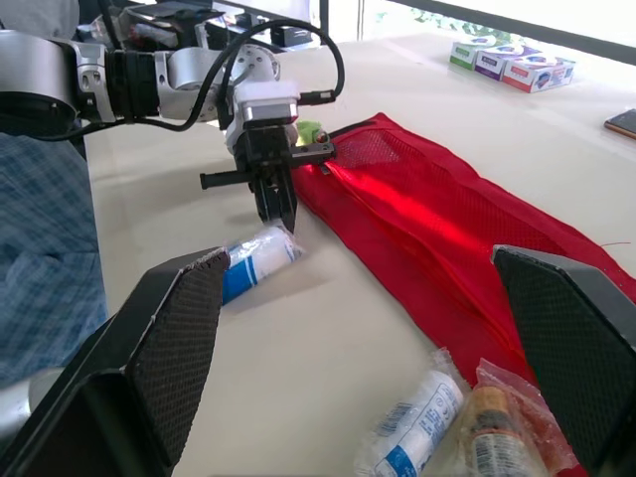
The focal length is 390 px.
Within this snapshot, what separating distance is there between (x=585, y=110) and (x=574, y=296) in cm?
60.8

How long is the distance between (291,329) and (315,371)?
0.125ft

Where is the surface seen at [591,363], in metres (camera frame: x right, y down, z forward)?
(0.046, 0.021, 0.065)

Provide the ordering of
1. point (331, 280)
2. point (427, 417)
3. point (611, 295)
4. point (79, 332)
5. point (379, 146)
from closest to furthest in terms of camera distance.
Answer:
point (611, 295)
point (427, 417)
point (331, 280)
point (379, 146)
point (79, 332)

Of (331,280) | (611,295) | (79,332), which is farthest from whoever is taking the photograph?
(79,332)

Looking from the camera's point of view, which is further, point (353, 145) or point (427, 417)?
point (353, 145)

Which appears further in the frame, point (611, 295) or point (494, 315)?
point (494, 315)

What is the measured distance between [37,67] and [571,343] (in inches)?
14.42

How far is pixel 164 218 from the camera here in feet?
1.259

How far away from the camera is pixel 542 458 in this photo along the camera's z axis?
0.207m

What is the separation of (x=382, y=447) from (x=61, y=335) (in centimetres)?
67.0

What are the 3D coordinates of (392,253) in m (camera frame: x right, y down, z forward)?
(0.061, 0.013, 0.332)

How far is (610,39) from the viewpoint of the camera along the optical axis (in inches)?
28.17

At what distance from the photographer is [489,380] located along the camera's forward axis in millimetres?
240

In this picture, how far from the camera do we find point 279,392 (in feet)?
0.815

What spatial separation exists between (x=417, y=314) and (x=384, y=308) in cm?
2.6

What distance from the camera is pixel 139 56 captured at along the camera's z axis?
1.079 ft

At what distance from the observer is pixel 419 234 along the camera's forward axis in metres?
0.341

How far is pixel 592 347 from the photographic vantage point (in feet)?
0.212

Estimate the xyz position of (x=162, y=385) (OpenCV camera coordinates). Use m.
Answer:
(-0.027, 0.025, 0.064)

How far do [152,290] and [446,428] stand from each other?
20.5 cm

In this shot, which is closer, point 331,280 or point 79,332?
point 331,280

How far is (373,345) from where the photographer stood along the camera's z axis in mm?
273
